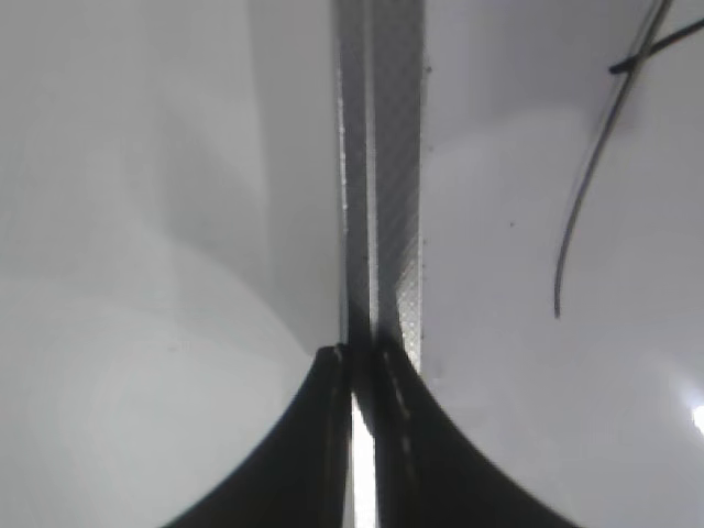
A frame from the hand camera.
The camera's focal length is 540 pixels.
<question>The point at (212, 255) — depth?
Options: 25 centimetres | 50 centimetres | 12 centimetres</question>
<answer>12 centimetres</answer>
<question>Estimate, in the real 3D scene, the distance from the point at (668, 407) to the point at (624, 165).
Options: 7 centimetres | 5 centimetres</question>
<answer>7 centimetres</answer>
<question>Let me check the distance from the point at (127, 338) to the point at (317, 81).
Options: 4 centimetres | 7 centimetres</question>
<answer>7 centimetres</answer>
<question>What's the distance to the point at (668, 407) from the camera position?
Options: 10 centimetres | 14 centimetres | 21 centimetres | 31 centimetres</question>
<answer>14 centimetres</answer>
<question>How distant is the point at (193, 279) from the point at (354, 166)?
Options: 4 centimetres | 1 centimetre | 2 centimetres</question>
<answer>4 centimetres</answer>
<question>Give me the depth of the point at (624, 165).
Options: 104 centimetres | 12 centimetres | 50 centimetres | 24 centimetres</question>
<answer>12 centimetres</answer>
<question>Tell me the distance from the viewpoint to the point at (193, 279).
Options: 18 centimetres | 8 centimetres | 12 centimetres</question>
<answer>12 centimetres</answer>
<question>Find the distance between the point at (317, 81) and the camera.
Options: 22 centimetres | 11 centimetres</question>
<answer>11 centimetres</answer>
